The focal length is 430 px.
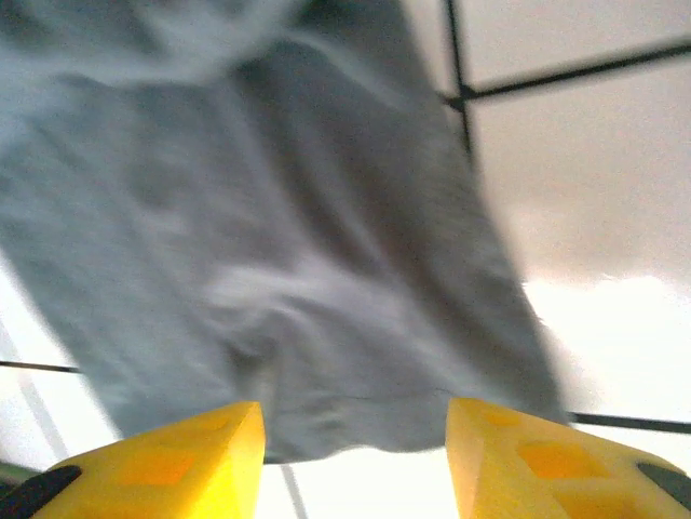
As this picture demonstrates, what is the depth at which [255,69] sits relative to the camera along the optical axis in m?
0.132

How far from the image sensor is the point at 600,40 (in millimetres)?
96

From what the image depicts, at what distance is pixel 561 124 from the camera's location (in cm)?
10.5

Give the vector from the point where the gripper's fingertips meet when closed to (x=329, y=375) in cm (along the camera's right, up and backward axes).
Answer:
(-0.8, -0.9, -7.2)

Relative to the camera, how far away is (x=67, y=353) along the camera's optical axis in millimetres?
243

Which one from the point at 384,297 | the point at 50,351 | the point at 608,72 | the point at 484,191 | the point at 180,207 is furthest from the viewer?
the point at 50,351

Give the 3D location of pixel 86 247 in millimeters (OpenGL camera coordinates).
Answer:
(-122, 8, -200)

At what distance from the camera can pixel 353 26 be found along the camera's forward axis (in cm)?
11.6

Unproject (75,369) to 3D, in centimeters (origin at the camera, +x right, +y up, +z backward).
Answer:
(-15.8, -6.1, -24.6)

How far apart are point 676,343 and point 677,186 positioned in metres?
0.042

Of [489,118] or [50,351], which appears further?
[50,351]

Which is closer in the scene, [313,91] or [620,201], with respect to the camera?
[620,201]

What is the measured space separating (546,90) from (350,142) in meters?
0.054

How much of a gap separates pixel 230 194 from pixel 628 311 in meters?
0.130

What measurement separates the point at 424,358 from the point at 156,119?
0.129 m

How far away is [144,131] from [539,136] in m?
0.136

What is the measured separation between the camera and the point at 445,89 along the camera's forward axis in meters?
0.113

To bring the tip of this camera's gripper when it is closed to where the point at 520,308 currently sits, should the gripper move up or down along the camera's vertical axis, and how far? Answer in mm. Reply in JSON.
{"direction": "up", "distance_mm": 21}

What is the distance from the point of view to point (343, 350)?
0.517 ft

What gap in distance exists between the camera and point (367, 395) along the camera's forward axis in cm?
16.1

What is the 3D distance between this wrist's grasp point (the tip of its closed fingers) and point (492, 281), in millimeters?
60

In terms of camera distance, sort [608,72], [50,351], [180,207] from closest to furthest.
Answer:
[608,72] → [180,207] → [50,351]

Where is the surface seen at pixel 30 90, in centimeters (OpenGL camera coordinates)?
(-12.8, 7.0, -17.1)

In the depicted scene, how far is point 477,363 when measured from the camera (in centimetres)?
13.7

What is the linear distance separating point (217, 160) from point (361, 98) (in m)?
0.058

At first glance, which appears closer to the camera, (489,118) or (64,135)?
(489,118)

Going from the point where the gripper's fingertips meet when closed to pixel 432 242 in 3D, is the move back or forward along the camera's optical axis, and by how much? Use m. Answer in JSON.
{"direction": "forward", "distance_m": 0.035}
